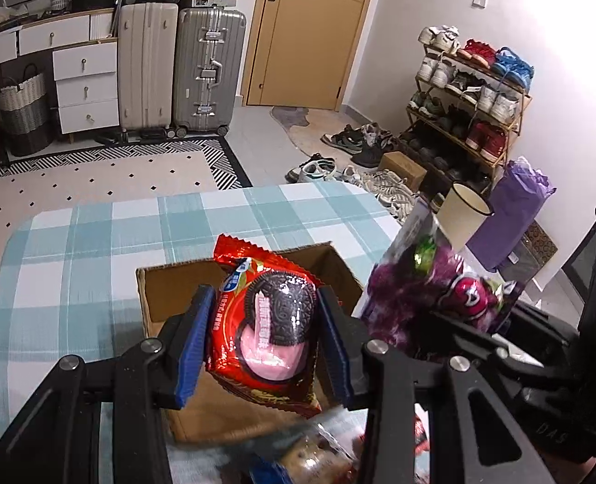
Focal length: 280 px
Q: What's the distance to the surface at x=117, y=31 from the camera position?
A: It's 33.4 inches away.
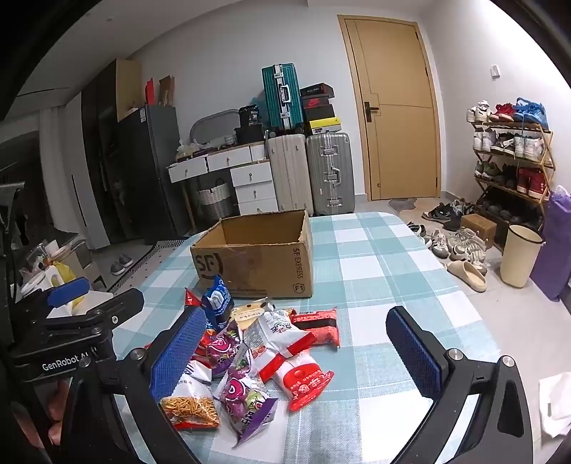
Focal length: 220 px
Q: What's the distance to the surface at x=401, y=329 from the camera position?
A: It's 3.5 inches away.
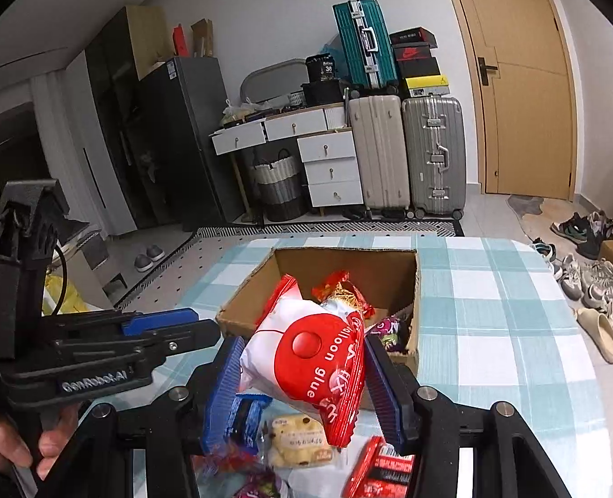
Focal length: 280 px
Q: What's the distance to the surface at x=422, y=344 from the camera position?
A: It's 11.8 inches away.
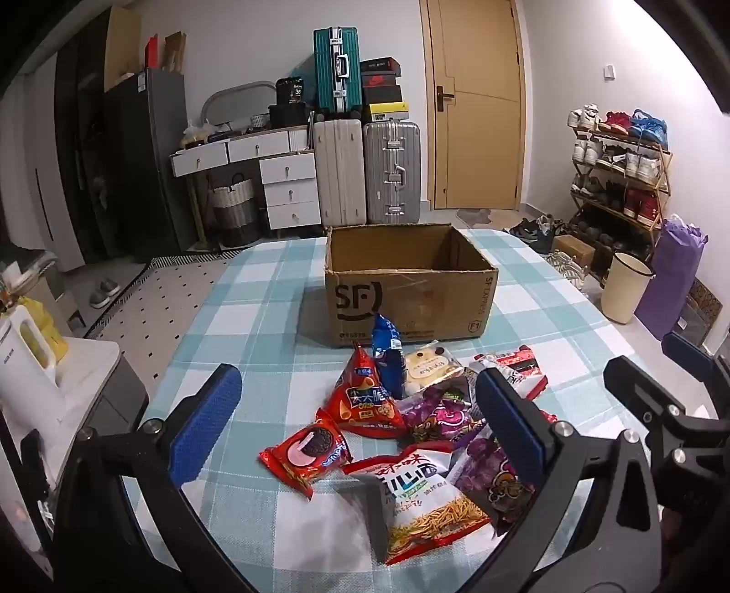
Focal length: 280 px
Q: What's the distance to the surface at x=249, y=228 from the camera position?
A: It's 71.4 inches away.
